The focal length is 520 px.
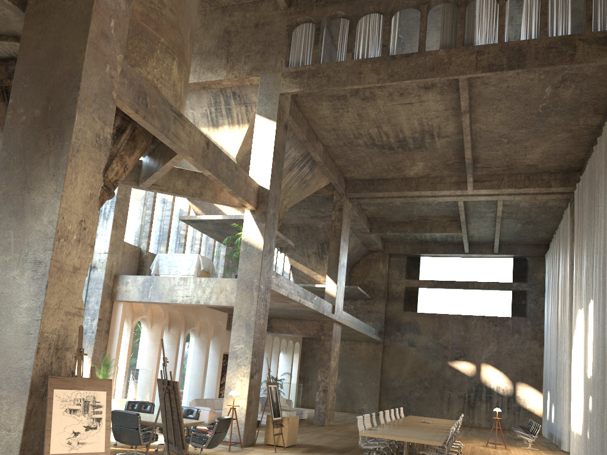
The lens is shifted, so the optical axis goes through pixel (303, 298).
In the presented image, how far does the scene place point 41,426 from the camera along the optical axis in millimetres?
5760

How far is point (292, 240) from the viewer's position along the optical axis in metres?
25.9

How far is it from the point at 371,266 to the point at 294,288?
1388 cm

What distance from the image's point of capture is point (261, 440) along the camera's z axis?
13538mm

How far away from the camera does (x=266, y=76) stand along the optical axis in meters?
13.5

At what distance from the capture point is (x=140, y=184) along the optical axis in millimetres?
11820

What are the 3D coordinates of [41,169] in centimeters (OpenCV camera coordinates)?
(-306, -150, 608)

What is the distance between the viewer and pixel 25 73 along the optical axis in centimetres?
644

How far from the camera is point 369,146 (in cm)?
1705

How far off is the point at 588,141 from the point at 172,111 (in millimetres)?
12417

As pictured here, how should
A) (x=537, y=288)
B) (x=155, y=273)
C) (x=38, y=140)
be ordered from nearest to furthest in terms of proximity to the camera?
1. (x=38, y=140)
2. (x=155, y=273)
3. (x=537, y=288)

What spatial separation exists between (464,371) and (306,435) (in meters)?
13.8

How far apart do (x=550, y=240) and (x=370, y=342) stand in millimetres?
10279

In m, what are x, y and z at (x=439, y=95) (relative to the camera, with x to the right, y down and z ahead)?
(3.57, -5.33, 13.69)

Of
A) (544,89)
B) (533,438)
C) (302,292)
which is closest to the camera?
(544,89)

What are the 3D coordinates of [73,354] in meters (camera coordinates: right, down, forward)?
(-2.72, 0.67, 6.16)

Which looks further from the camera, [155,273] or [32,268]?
[155,273]

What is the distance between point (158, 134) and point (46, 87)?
9.52ft

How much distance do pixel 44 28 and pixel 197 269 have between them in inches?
329

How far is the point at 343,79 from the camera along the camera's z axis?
1273 centimetres

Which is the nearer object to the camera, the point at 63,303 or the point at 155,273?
the point at 63,303

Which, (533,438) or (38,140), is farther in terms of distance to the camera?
(533,438)

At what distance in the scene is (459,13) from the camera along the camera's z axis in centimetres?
1204
